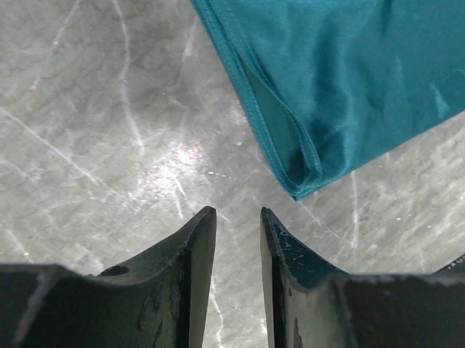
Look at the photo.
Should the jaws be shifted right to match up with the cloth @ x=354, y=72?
Yep
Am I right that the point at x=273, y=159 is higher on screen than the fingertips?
Yep
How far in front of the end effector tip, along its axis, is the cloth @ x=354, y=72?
About 0.094 meters
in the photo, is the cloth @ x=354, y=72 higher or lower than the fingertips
Higher
